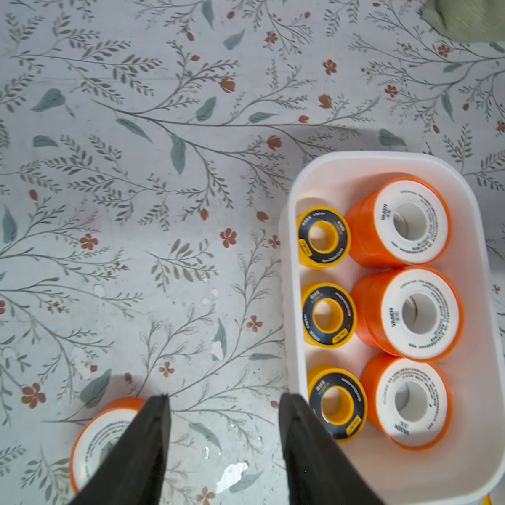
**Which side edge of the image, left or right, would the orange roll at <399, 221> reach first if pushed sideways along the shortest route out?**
right

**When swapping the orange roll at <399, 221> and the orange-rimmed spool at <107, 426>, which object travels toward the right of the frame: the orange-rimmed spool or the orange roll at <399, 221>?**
the orange-rimmed spool

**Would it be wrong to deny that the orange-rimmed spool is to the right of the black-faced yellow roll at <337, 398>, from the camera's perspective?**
no

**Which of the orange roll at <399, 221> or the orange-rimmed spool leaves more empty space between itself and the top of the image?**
the orange-rimmed spool

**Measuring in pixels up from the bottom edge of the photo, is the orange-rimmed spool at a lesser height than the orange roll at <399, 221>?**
yes

